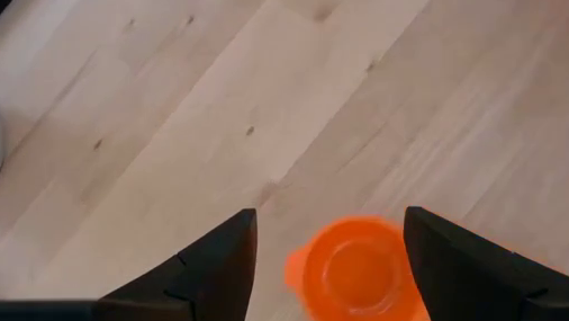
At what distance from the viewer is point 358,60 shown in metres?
0.226

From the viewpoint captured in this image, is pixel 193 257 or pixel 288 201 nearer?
pixel 193 257

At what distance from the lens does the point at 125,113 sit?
266 millimetres

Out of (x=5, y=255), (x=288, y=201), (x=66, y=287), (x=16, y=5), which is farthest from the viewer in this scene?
(x=16, y=5)

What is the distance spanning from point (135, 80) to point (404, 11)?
0.629ft

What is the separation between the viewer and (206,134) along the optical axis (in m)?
0.243

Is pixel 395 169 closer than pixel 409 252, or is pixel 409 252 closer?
pixel 409 252

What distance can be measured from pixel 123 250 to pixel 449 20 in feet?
0.823

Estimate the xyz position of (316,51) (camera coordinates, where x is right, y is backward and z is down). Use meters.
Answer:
(0.021, -0.235, -0.070)

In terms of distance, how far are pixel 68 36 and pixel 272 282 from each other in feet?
0.837

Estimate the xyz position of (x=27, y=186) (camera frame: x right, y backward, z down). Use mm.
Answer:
(-191, -275, 19)

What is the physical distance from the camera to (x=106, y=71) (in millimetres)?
280

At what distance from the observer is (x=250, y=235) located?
3.68 inches

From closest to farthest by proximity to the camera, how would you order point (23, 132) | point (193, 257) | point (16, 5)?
point (193, 257), point (23, 132), point (16, 5)

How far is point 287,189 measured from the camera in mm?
219

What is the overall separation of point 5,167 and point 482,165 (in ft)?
1.100

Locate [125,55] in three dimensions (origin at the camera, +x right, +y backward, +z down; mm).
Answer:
(-119, -278, -79)

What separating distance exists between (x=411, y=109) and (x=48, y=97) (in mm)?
270

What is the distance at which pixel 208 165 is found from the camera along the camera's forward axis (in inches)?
9.35

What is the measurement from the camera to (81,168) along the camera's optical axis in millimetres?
265

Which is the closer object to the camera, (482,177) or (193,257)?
(193,257)

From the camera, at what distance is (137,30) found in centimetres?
28.0

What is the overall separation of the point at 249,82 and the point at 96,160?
12.4cm
